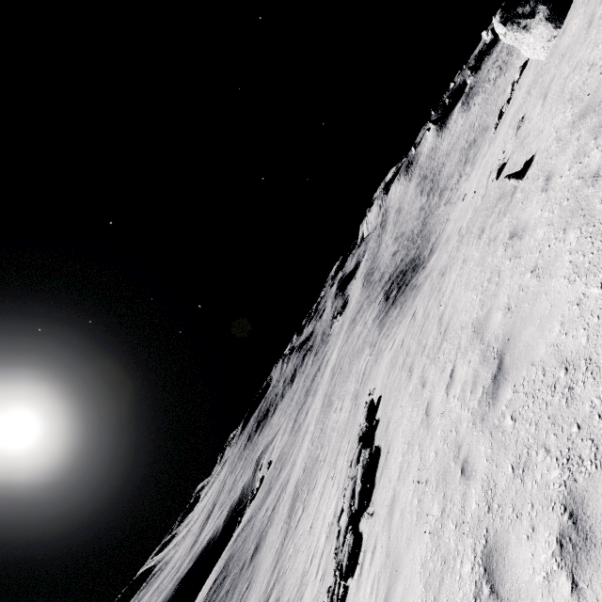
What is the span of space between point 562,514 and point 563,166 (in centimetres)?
541

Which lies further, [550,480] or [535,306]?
[535,306]

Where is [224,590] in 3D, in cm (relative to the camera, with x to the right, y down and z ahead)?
(-1215, 4582, 4769)

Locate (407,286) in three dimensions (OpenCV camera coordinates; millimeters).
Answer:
(11483, -1568, 32375)

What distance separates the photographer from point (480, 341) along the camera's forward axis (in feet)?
18.0

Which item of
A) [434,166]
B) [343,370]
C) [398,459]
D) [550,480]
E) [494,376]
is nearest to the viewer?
[550,480]

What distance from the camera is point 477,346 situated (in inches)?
218

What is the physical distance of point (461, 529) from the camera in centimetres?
354

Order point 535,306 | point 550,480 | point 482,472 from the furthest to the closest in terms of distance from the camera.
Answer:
1. point 535,306
2. point 482,472
3. point 550,480

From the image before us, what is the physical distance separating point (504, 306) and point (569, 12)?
42.9 feet

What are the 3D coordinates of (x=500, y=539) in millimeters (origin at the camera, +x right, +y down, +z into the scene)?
(1874, 2236, 2822)

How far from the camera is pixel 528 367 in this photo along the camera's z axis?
3586 mm

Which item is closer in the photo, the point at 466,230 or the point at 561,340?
the point at 561,340

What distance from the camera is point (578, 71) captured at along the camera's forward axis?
6.65 metres

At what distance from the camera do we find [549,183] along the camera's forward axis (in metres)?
5.42

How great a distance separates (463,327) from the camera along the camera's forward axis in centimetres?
689

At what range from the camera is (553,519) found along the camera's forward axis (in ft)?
7.68

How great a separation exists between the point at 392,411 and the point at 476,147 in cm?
5242

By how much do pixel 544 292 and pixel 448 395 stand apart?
2.81 m

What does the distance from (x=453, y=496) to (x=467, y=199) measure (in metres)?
26.2

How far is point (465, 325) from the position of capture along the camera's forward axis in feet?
22.4

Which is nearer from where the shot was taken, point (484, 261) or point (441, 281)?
point (484, 261)

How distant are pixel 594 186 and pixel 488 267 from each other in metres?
3.23
